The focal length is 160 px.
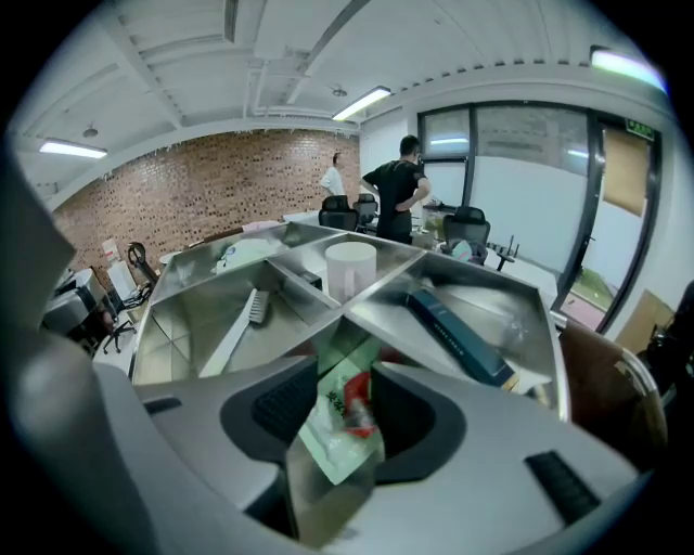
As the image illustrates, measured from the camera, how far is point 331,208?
183.0 centimetres

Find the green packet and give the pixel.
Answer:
[338, 424]

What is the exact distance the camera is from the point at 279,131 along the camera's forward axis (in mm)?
2310

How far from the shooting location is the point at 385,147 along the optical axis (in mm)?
2500

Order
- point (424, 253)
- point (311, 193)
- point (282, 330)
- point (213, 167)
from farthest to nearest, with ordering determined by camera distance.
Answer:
1. point (311, 193)
2. point (213, 167)
3. point (424, 253)
4. point (282, 330)

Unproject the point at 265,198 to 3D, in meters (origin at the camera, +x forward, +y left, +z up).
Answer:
(2.843, 1.582, 1.537)

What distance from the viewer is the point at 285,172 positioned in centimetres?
276.7

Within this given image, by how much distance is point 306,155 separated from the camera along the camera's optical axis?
276.1cm

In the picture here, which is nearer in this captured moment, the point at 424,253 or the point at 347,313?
the point at 347,313

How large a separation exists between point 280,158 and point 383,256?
3387mm

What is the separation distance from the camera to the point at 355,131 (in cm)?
274.9

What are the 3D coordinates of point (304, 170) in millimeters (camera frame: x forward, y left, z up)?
(2899, 842, 2137)

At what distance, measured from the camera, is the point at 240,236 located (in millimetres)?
535

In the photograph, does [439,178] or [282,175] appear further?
[282,175]

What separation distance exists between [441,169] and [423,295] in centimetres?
287.4

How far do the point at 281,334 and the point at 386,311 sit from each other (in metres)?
0.167

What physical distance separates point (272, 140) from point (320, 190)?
53.93 inches

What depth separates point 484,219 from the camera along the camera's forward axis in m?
1.321
